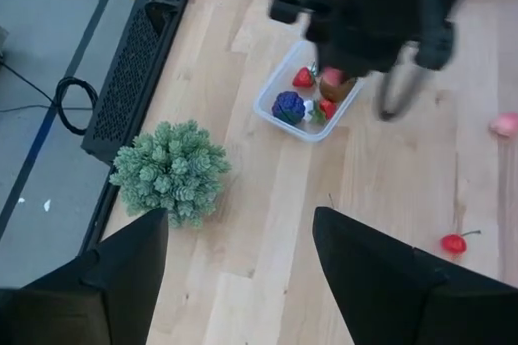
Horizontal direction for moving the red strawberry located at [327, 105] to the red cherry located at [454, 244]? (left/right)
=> right
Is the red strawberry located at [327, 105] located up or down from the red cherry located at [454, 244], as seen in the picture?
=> up
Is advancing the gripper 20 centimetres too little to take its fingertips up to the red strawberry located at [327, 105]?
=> yep
